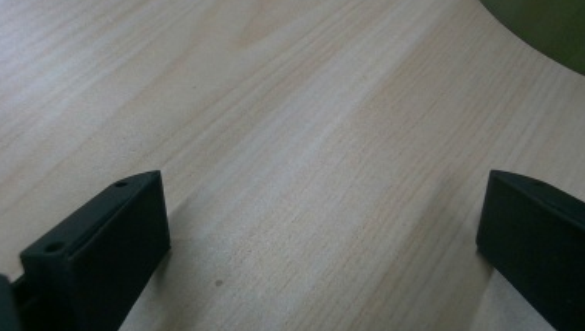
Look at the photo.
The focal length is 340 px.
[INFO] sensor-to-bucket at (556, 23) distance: 12.4 centimetres.
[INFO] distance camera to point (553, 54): 13.1 centimetres.
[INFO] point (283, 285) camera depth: 9.4 centimetres.
